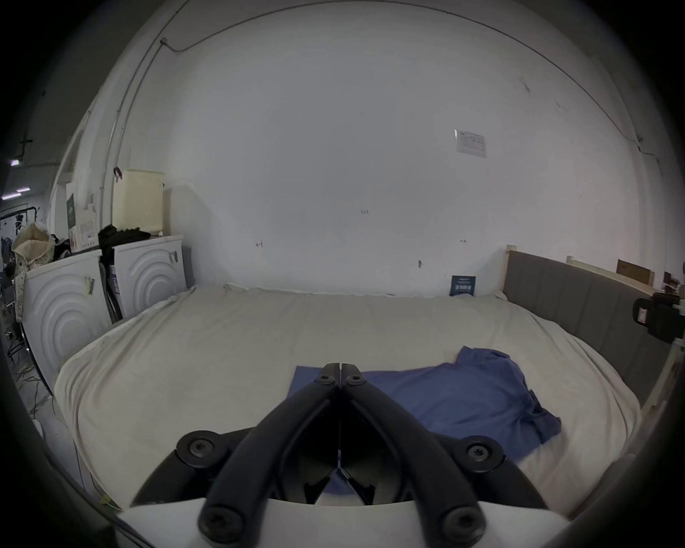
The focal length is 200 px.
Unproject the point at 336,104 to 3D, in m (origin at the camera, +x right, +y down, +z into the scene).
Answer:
(-0.038, -1.038, 0.954)

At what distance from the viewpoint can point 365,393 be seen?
77 millimetres

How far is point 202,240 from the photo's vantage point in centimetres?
123.8

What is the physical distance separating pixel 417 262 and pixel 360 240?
1.182 feet

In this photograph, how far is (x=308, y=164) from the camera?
106.3 centimetres

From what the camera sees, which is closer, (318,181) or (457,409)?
(457,409)

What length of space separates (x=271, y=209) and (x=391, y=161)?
0.762 meters

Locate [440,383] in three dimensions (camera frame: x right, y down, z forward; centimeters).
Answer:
(24.4, 27.3, 42.6)

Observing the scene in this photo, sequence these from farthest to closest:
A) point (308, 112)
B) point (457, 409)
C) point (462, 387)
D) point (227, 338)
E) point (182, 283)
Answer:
point (182, 283), point (308, 112), point (227, 338), point (462, 387), point (457, 409)

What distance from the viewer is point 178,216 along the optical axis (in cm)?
121.5

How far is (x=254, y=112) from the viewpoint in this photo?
994 mm

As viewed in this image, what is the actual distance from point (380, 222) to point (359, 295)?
42.4 centimetres

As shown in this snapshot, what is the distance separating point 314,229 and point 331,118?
702 mm

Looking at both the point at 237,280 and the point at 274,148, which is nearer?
the point at 274,148

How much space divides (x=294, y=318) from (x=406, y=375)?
48.5 centimetres

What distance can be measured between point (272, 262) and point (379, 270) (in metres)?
0.652

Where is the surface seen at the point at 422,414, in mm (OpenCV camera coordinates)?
(168, 296, 343)

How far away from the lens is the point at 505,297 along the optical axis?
0.975m

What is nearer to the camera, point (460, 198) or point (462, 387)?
point (462, 387)

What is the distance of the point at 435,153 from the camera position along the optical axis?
3.216ft

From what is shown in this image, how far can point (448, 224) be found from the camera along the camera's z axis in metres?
1.072

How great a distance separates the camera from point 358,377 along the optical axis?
0.302 ft

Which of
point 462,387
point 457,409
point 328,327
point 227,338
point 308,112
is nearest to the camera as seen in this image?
point 457,409
